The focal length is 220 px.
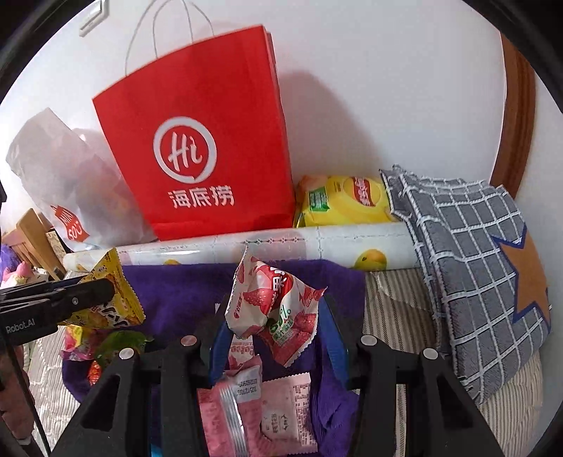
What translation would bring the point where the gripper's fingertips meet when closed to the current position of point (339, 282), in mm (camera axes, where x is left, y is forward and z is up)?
(-62, 87, -3)

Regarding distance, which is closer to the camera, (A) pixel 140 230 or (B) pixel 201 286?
(B) pixel 201 286

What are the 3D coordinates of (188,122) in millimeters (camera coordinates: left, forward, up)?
(93, 186, 127)

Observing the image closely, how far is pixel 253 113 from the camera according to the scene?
0.176 m

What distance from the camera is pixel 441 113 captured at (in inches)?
9.34

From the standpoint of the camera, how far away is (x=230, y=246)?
249 mm

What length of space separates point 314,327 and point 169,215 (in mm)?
265

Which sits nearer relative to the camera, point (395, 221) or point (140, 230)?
point (395, 221)

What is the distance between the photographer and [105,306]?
0.122 meters

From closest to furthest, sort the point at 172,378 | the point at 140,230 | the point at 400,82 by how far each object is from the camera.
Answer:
1. the point at 172,378
2. the point at 400,82
3. the point at 140,230

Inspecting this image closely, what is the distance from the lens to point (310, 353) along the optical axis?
0.606ft

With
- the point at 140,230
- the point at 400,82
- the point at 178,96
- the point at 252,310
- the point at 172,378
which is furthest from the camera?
the point at 140,230

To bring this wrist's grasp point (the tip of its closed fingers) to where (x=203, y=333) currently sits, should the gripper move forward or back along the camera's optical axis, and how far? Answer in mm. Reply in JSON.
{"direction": "back", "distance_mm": 47}

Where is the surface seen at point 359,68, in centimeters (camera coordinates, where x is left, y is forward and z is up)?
(-12.0, 22.1, 25.8)

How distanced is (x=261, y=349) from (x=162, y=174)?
23.5 cm

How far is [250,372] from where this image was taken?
0.138m

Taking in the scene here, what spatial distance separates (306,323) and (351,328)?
3.2 cm

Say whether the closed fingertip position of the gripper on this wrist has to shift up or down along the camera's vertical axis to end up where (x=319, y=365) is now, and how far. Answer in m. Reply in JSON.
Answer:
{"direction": "down", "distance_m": 0.074}

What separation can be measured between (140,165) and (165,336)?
0.217m

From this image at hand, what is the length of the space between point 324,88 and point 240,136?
0.563 feet

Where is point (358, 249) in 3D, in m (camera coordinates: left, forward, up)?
(-0.090, 0.233, -0.006)

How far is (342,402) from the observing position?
0.127 meters

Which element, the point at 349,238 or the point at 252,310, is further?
the point at 349,238

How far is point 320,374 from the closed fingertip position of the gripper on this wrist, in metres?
0.096

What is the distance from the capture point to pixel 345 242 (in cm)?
23.7

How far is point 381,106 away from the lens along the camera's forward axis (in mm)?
258

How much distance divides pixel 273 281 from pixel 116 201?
321 mm
